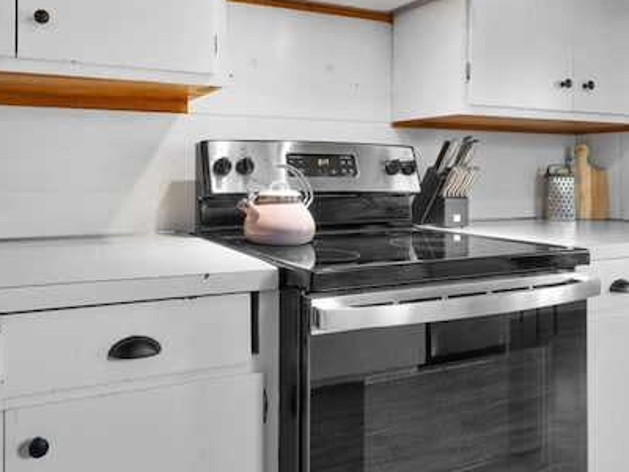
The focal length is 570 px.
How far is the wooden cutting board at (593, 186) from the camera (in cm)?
235.5
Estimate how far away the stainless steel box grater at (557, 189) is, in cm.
224.6
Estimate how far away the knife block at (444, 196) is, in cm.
193.7
